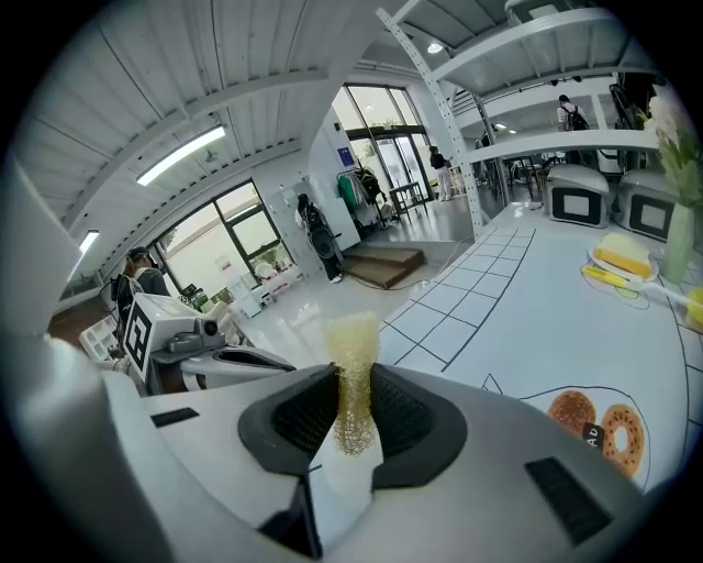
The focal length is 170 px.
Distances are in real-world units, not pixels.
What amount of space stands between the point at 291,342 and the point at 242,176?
3.408 meters

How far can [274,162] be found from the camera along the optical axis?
9.261 ft

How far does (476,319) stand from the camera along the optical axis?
19.7 cm

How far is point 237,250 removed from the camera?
307.6 centimetres

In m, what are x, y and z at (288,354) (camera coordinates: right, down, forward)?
(-0.718, 0.758, 1.632)

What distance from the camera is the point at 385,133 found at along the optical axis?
3.797 metres

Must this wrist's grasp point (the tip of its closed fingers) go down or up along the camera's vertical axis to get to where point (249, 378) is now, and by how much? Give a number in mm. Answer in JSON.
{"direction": "down", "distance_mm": 22}

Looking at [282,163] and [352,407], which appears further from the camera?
[282,163]

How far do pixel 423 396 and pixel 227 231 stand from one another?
4.095 m

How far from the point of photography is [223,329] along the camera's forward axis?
1078mm

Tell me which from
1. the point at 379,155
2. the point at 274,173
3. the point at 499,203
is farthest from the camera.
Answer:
the point at 379,155

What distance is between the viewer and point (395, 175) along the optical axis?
13.783 feet

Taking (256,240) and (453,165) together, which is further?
(453,165)

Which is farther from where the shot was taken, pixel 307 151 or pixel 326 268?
pixel 307 151

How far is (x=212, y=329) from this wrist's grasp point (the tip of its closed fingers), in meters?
0.164

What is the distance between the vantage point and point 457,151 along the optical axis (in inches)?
22.17

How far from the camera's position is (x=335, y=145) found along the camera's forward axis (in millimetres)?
3203

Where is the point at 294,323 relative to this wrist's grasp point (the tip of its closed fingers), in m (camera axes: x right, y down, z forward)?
(-0.801, 0.480, 2.008)

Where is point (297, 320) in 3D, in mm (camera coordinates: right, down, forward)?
(-794, 499, 2167)

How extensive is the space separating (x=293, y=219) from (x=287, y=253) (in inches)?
36.30

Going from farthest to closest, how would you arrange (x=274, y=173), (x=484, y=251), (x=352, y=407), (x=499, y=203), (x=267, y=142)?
(x=274, y=173) → (x=267, y=142) → (x=499, y=203) → (x=484, y=251) → (x=352, y=407)

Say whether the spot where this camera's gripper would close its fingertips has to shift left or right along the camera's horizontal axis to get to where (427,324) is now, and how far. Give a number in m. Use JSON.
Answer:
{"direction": "right", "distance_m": 0.114}

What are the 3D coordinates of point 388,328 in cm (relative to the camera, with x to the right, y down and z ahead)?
(5.3, 7.2, 26.1)

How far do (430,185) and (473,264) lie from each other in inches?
230.27

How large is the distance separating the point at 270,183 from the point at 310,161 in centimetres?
98.5

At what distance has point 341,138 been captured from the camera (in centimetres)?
320.0

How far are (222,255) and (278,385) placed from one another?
3608mm
